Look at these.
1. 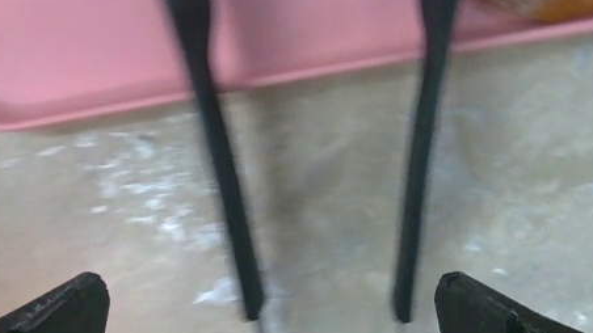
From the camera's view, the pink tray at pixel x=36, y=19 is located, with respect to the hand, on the left.
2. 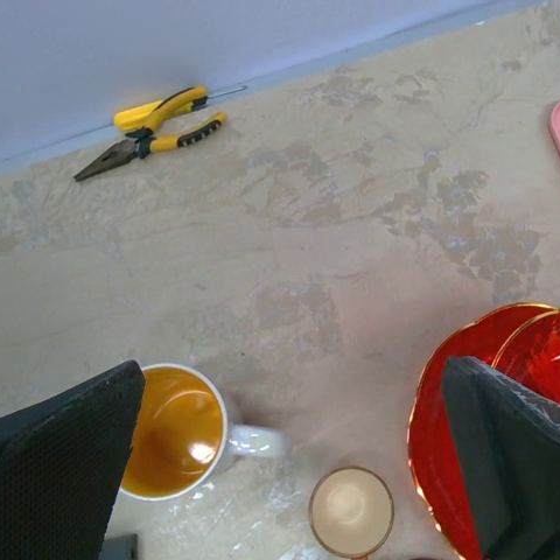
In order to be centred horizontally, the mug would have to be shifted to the right.
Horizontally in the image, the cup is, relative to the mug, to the right.
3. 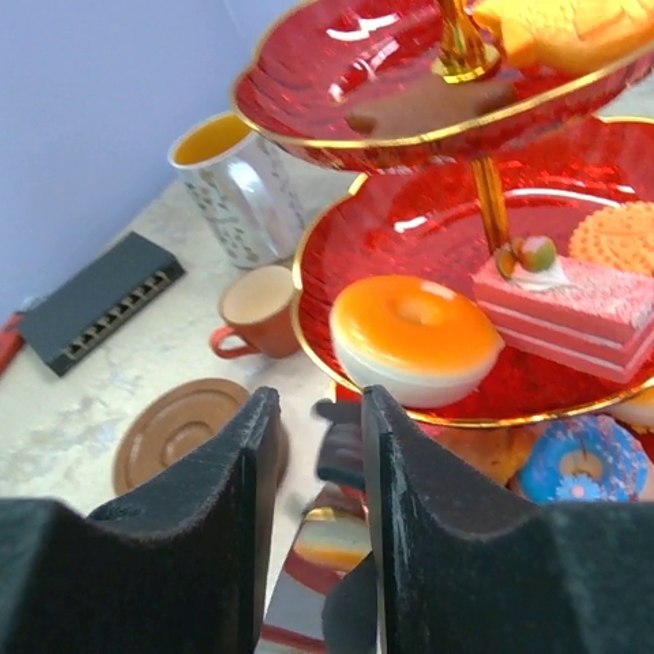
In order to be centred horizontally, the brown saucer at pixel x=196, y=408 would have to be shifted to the right.
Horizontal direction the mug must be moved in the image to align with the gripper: right.
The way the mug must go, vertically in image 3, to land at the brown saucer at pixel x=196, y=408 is down.
